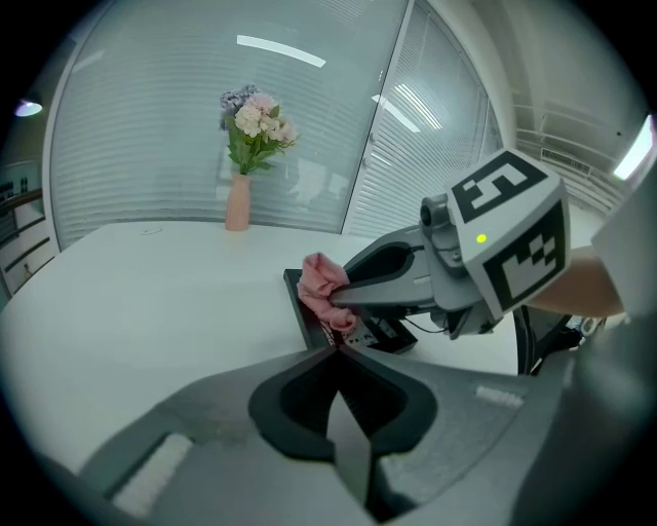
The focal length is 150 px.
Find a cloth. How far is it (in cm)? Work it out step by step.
Pixel: (323, 286)
Edge pixels: (311, 310), (346, 276)
Span in pixels = sqrt((346 - 311)**2 + (310 - 276)**2) = 49 px
True span ~ 5.0 cm
Distance = focal length * true span / span in pixels = 150 * 5.0 / 49 = 15.3 cm
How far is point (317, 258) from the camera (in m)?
0.146
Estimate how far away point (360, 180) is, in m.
0.502
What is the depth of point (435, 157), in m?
0.606
